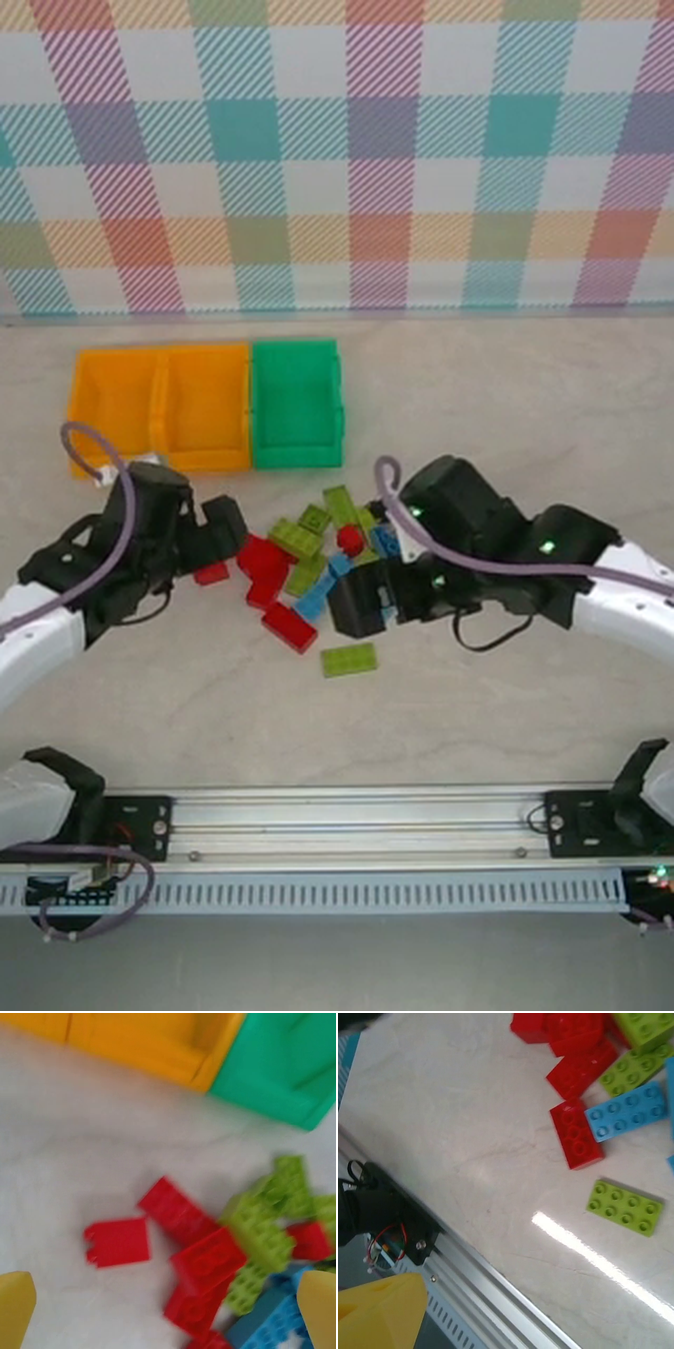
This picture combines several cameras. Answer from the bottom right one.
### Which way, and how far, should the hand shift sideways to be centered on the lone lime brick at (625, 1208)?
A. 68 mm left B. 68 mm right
B

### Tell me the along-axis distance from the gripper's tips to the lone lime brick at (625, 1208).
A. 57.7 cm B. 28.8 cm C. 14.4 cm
C

